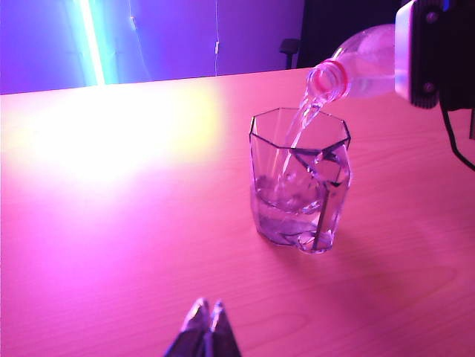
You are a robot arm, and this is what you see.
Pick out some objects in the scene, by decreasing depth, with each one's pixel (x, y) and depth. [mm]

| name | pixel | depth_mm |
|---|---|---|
| neon light tube | [96, 54] | 1629 |
| black office chair | [289, 47] | 1531 |
| clear drinking glass | [297, 193] | 253 |

